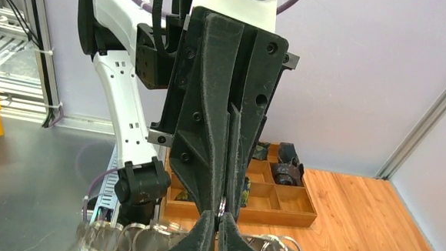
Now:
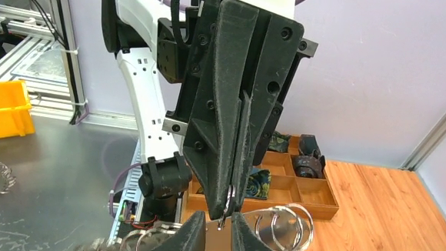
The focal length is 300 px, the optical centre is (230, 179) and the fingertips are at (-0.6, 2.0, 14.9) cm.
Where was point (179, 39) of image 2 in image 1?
[160, 46]
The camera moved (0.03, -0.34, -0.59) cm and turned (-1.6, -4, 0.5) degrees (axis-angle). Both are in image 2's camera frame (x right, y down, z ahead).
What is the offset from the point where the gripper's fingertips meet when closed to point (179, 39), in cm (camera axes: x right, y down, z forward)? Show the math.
Same point in image 1: (160, 46)
Lens distortion: small
Corrected for the turn = (160, 46) rotated by (1.6, 4, -0.5) degrees = (180, 38)
Disparity in x = 180 − 179 = 1 px, too small to triangulate
Depth ≈ 28.7 cm
Right of the camera = (x − centre x) × depth / focal length = (179 − 230) × 28.7 / 300 = -4.9 cm
Down from the camera = (y − centre y) × depth / focal length = (39 − 179) × 28.7 / 300 = -13.4 cm
From the fingertips = (right, down, depth) − fingertips = (-4.9, -13.4, 28.7) − (-0.6, 2.0, 14.9) = (-4.3, -15.4, 13.8) cm
Would the fingertips close on that exact spot? no
